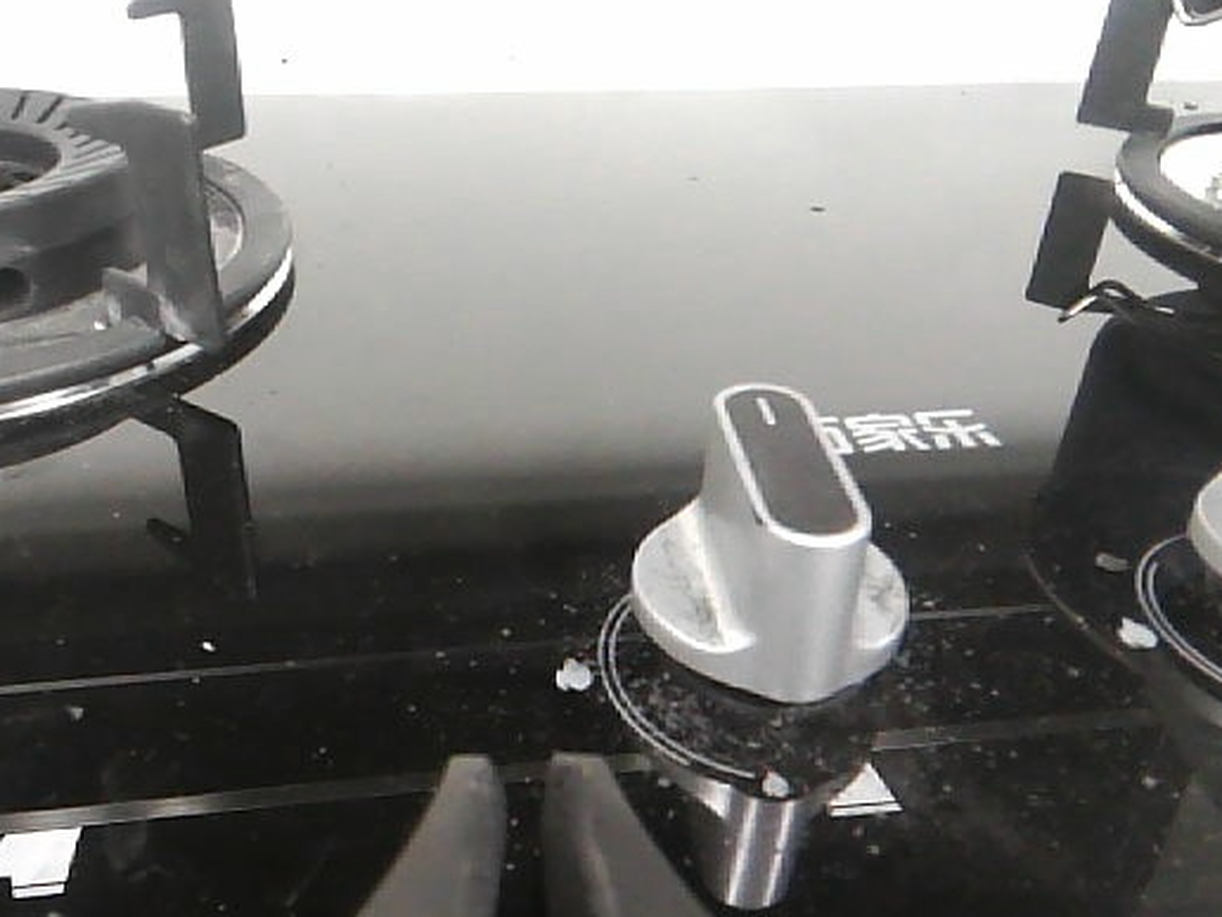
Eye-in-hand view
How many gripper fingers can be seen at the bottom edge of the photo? Two gripper fingers can be seen at the bottom edge.
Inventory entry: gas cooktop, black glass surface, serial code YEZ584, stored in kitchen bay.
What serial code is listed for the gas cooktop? The serial code listed for the gas cooktop is YEZ584.
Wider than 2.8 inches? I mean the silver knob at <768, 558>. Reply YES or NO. NO.
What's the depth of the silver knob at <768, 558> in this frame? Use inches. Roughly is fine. ~6 inches.
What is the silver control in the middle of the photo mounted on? A glossy black stovetop
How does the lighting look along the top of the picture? It is very bright and washed out to white along the top.
